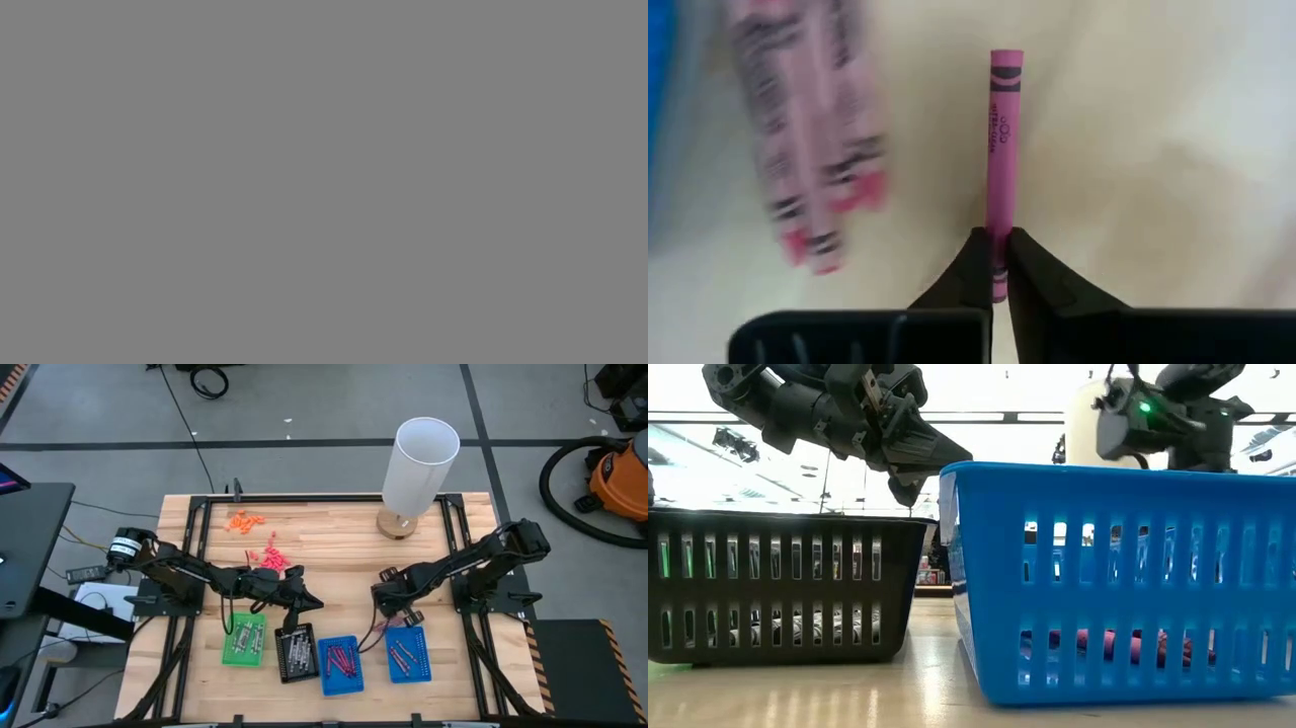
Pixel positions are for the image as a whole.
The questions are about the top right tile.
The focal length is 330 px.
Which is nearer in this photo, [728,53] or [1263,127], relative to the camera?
[728,53]

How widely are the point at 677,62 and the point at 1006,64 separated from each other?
0.089 m

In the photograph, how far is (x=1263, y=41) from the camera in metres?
0.103

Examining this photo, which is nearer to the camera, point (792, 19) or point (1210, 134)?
point (792, 19)

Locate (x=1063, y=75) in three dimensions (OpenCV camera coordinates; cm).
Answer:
(2.9, -3.3, 10.0)

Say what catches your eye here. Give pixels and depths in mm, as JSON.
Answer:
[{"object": "magenta crayon", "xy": [999, 143], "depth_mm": 91}]

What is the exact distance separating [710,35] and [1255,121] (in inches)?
6.70

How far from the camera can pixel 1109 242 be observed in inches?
4.72

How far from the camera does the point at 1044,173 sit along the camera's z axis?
0.109 meters

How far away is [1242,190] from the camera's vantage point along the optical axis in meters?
0.119

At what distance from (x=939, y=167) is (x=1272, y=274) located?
0.469 ft

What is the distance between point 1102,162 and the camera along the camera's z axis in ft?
0.361

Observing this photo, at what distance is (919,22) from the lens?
0.091m

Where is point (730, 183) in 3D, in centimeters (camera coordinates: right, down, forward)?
(-7.3, 0.0, 10.0)

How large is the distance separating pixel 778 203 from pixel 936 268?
0.055 meters

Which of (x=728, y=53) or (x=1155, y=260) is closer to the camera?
(x=728, y=53)

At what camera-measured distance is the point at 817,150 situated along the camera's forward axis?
0.092 meters

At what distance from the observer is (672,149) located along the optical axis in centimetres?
9.5
